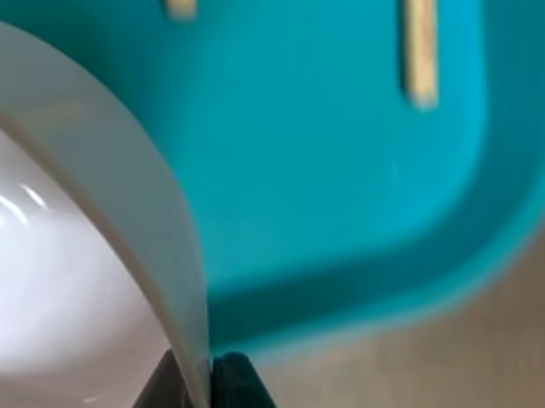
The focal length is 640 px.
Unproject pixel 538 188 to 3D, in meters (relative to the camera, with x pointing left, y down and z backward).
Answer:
(-0.068, -0.004, -0.171)

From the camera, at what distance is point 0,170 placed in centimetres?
13.1

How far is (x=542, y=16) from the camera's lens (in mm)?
154

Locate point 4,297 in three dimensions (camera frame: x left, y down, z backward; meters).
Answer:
(0.060, 0.021, -0.139)

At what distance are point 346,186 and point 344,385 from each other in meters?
0.066

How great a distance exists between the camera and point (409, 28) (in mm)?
157

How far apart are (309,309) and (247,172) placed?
0.042 meters

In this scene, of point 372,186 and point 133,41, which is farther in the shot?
point 372,186

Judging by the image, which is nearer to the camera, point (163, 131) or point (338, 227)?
point (163, 131)

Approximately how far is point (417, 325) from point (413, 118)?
6.6 cm

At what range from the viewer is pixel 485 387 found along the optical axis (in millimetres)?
215

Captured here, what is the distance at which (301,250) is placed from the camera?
177mm

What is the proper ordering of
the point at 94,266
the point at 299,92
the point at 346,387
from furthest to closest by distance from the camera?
the point at 346,387, the point at 299,92, the point at 94,266

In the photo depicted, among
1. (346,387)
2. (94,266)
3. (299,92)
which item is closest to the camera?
(94,266)

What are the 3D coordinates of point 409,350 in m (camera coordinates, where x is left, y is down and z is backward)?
(-0.041, 0.044, -0.202)

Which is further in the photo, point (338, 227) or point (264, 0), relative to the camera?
point (338, 227)

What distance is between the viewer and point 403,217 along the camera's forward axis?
18.1cm

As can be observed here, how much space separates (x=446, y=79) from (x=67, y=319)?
4.38 inches

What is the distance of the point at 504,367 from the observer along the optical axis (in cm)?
21.5

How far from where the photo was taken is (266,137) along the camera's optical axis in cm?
16.1

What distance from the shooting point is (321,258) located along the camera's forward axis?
18.0 cm

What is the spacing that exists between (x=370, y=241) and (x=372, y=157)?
25mm
